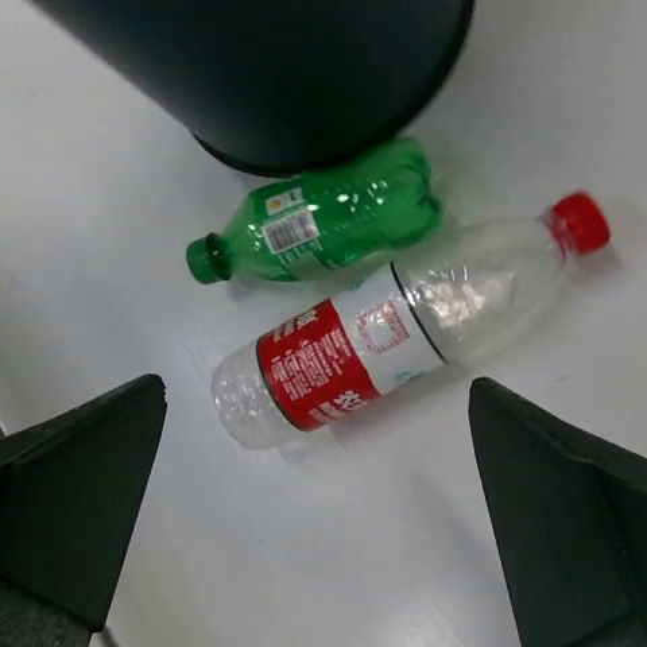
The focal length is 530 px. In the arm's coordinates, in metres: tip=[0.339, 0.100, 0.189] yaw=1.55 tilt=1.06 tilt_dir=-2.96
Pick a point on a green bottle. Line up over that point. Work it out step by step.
Green bottle: at (313, 223)
Going straight down, the gripper lands at: (429, 396)
Error right in the image ≈ -0.051 m
Error up in the image ≈ 0.094 m
Image right, in the arm's axes = (cos(yaw), sin(yaw)) = (cos(1.55), sin(1.55)) = (0.021, 1.000)
Image up, in the arm's axes = (-sin(yaw), cos(yaw)) = (-1.000, 0.021)
Move = error right × image right + error up × image up = -0.051 × (0.021, 1.000) + 0.094 × (-1.000, 0.021) = (-0.095, -0.049) m
Goal = tip + move = (0.339, 0.100) + (-0.095, -0.049) = (0.244, 0.051) m
Length of the move = √((-0.095)² + (-0.049)²) = 0.107 m
Lined up before moving (within 0.02 m)? 0.107 ≥ 0.02, so no
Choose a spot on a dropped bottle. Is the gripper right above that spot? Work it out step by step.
Dropped bottle: at (426, 310)
Going straight down, the gripper lands at: (429, 396)
Error right in the image ≈ 0.010 m
Error up in the image ≈ 0.042 m
Image right, in the arm's axes = (cos(yaw), sin(yaw)) = (cos(1.55), sin(1.55)) = (0.021, 1.000)
Image up, in the arm's axes = (-sin(yaw), cos(yaw)) = (-1.000, 0.021)
Move = error right × image right + error up × image up = 0.010 × (0.021, 1.000) + 0.042 × (-1.000, 0.021) = (-0.042, 0.011) m
Goal = tip + move = (0.339, 0.100) + (-0.042, 0.011) = (0.297, 0.111) m
Length of the move = √((-0.042)² + 0.011²) = 0.043 m
Lined up (within 0.02 m)? 0.043 ≥ 0.02, so no
